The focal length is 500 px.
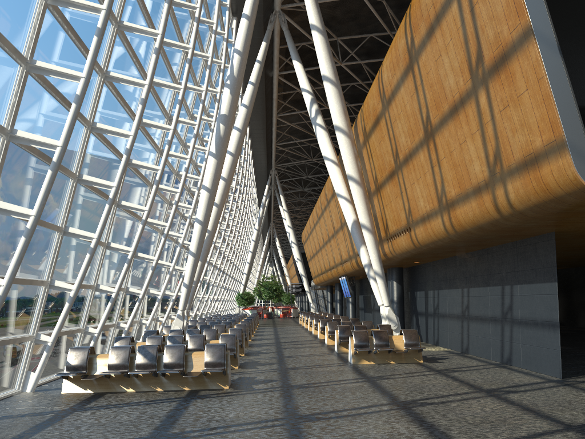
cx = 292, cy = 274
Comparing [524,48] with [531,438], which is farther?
[524,48]

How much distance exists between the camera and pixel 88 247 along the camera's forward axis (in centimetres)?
1202

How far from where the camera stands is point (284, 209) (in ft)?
162

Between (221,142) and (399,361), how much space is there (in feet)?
29.9

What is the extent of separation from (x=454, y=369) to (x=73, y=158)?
9.63 meters

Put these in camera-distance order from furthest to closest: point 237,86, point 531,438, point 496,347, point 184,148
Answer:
1. point 184,148
2. point 237,86
3. point 496,347
4. point 531,438

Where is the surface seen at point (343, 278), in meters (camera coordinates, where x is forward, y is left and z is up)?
(29.62, -2.97, -0.23)

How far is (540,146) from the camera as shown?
7.33 meters

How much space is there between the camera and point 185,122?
15952 millimetres

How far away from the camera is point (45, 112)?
28.4 feet

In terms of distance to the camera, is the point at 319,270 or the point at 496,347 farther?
the point at 319,270

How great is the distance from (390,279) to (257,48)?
1304 cm

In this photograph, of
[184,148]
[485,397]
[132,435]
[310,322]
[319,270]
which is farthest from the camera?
[319,270]

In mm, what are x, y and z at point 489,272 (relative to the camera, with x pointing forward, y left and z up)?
(13586, -5309, 50)

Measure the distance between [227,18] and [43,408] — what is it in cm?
1591

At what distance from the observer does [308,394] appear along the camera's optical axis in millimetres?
9167

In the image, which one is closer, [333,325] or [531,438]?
[531,438]

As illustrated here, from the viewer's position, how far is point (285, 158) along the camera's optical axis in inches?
2028

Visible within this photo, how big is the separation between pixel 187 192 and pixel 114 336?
7.69 meters

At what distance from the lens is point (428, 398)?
28.2ft

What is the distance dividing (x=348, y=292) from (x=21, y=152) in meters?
22.4

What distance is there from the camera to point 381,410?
7.76 m

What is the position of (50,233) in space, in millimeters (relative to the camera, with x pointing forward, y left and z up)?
(9896, 4754, 799)
